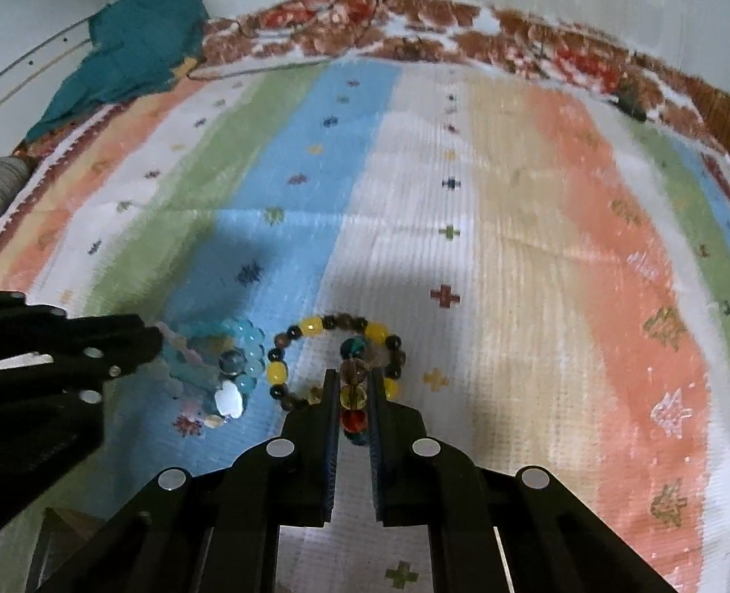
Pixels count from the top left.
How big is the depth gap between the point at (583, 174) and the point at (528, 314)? Something like 9.3 cm.
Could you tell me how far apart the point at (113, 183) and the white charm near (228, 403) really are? My estimate is 34.2 cm.
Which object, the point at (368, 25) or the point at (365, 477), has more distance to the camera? The point at (368, 25), by depth.
